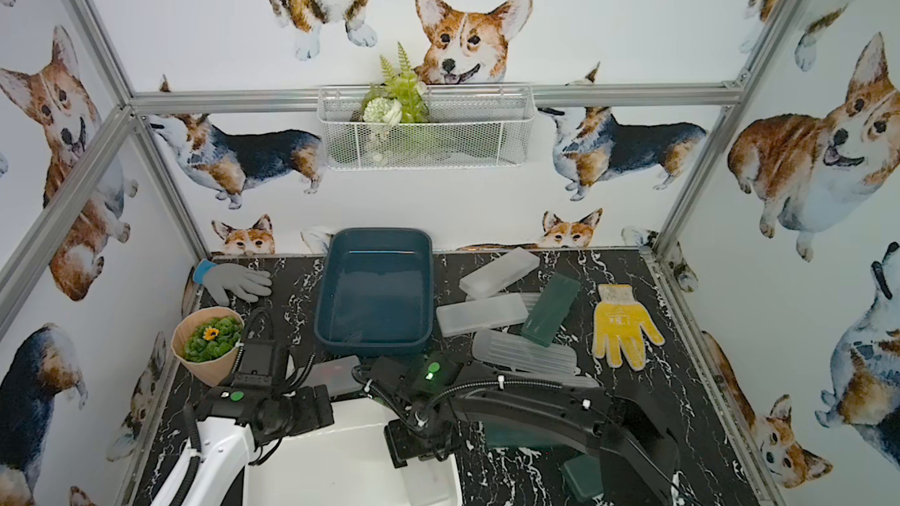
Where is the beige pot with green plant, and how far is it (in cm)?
(200, 335), 93.2 cm
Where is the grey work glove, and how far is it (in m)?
(223, 279), 1.185 m
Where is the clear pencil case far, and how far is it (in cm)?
(485, 279), 113.9 cm
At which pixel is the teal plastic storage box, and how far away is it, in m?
(375, 290), 1.159 m
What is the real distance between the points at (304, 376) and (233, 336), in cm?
29.4
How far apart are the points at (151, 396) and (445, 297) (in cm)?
68.0
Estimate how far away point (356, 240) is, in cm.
117.7
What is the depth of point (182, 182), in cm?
109.6
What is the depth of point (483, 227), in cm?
124.5
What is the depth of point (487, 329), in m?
1.07
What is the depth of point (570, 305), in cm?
110.0
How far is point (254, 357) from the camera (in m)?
0.66
